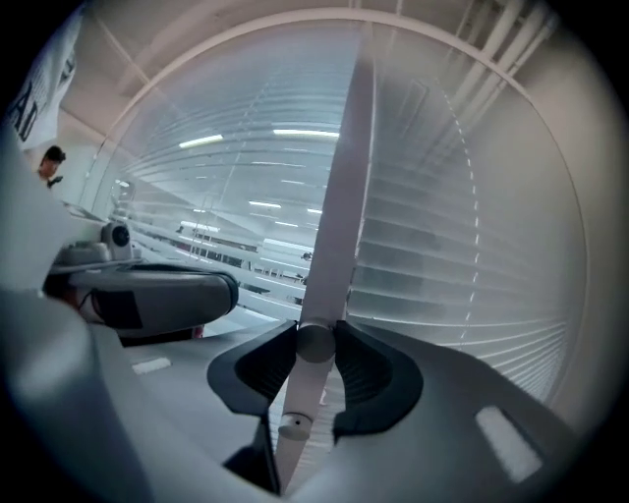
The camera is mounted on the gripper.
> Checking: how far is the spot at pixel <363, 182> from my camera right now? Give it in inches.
About 4.6 inches from the camera.
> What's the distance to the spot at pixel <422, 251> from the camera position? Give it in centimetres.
That's 13.3 centimetres.
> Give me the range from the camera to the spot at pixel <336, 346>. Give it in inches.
Somewhere near 3.8 inches.
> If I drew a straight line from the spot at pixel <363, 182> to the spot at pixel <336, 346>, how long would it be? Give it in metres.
The distance is about 0.131 metres.
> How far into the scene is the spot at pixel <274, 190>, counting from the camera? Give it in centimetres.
Estimated at 17.6 centimetres.
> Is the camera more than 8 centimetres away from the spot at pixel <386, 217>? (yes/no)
yes
